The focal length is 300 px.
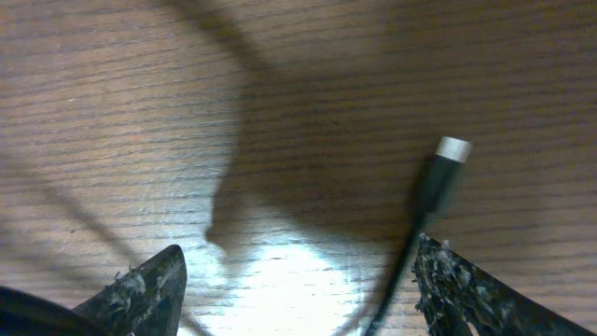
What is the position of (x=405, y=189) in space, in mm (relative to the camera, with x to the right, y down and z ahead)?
(38, 8, 106)

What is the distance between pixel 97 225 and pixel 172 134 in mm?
48

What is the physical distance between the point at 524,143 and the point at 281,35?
0.296 ft

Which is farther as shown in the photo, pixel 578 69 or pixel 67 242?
pixel 67 242

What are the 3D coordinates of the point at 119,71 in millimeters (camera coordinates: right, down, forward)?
(-64, -35, 109)

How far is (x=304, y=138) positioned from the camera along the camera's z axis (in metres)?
0.107

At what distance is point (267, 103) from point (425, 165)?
0.194 ft

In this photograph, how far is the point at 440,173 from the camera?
10.4 centimetres

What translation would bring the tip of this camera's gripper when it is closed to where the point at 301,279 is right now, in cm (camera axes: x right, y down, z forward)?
(0.2, 0.8, 1.9)

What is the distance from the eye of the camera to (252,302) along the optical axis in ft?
0.383

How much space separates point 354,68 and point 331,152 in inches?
1.16

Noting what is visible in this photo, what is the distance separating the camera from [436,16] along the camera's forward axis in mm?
98

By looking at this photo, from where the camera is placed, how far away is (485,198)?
10.4 centimetres

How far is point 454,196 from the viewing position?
10.5cm

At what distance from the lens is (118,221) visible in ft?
0.382

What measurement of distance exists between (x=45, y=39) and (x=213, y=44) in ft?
0.206

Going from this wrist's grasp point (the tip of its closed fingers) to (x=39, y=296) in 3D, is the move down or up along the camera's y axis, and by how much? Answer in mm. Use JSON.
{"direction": "down", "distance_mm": 19}

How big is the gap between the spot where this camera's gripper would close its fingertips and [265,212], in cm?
2.7

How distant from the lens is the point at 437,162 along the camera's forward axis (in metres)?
0.104

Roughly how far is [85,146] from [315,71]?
0.090m

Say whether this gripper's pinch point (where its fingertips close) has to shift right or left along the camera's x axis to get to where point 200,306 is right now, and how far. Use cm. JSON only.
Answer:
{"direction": "left", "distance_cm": 3.8}

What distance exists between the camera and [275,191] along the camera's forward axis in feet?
0.361

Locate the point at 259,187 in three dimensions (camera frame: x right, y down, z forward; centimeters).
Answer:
(-1.3, 0.7, 11.0)
